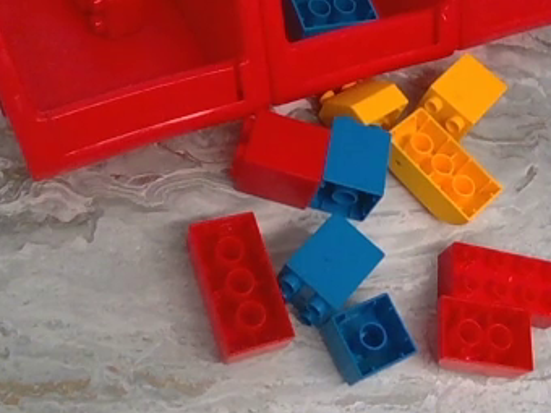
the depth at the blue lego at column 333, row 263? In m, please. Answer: approximately 0.292 metres
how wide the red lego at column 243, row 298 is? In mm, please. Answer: approximately 34 millimetres
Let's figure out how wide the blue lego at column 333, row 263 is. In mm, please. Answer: approximately 31 millimetres
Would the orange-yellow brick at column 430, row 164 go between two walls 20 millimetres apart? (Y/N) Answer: N
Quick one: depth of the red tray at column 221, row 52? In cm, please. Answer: approximately 32.7 centimetres
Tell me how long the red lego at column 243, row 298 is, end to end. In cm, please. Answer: approximately 6.5 centimetres
